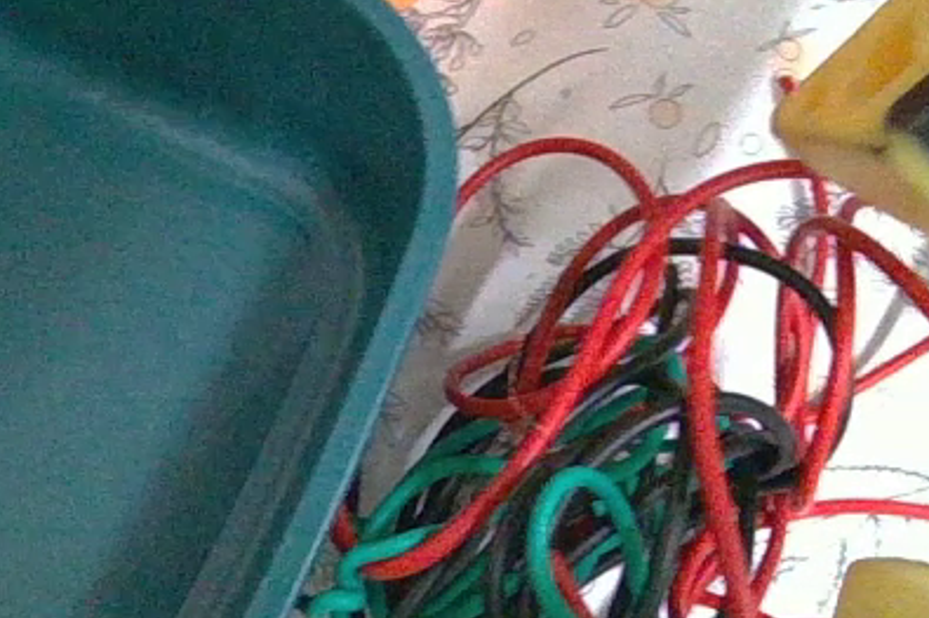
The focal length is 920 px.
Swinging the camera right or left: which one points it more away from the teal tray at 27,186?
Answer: right
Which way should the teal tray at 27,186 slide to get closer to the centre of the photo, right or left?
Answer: right
